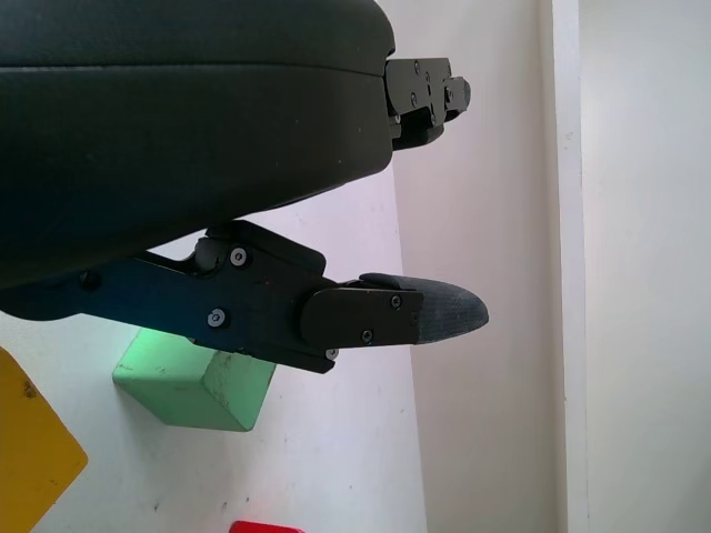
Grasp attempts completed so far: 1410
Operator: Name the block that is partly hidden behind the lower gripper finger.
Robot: The green block
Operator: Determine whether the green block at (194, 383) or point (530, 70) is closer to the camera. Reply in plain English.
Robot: Checking the green block at (194, 383) against point (530, 70), the one with less depth is the green block at (194, 383).
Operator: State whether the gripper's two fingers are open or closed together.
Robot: The gripper's fingers are open, with a wide gap between them.
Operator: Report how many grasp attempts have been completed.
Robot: 1410 grasp attempts
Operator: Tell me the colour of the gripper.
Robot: The gripper is black.
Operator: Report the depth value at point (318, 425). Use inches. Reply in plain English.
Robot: Looking through the camera, point (318, 425) is about 14.2 inches away.
